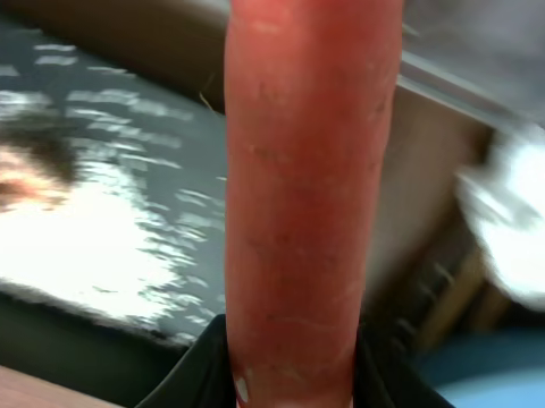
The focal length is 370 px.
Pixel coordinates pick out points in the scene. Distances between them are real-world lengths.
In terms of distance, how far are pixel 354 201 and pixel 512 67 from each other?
139mm

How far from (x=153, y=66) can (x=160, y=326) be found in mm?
159

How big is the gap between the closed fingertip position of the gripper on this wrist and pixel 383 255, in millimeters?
120

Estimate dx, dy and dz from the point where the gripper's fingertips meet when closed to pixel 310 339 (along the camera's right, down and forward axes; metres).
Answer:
(0.002, -0.007, -0.023)

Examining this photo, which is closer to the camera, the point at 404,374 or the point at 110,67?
the point at 404,374

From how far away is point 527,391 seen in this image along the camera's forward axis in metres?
0.156

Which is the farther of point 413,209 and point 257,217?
point 413,209

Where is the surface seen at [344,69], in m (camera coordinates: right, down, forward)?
(0.011, -0.021, 0.057)

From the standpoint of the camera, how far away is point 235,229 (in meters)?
0.071

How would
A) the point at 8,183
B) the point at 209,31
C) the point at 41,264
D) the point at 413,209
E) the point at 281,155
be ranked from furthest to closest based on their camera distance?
the point at 41,264, the point at 8,183, the point at 413,209, the point at 209,31, the point at 281,155

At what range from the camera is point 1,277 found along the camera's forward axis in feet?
0.774

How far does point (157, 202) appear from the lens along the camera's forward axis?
0.202 m

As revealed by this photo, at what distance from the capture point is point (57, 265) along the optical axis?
0.228 metres

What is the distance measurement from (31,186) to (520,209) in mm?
251

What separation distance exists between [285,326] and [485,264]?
16.7 cm

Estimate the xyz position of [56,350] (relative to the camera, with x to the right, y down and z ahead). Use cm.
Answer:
(-13.8, 9.4, 24.3)

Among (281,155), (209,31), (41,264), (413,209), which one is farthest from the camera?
(41,264)

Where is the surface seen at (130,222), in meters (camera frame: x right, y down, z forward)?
(-0.078, 0.010, 0.209)

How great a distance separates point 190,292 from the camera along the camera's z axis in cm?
22.6

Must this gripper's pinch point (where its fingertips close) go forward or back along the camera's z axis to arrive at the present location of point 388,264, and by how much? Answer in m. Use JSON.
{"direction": "forward", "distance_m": 0.108}

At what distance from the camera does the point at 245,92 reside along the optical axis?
0.062 m

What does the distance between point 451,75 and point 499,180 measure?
0.183 feet

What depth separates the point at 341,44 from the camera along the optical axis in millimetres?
56

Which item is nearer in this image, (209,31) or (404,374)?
(404,374)

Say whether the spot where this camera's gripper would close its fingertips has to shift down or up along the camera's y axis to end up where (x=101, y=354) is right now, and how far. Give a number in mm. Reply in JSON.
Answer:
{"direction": "down", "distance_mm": 65}

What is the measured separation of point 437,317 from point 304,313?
17.7 centimetres

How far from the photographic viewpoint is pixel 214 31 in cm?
16.4
